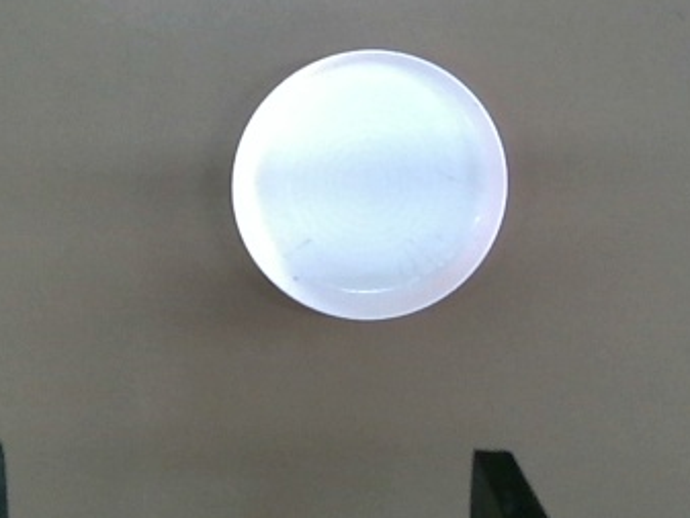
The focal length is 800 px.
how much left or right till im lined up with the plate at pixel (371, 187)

2.6in right

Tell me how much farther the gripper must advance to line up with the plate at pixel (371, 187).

15.3in

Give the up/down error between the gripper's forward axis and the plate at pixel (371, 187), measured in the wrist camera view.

0.4in up

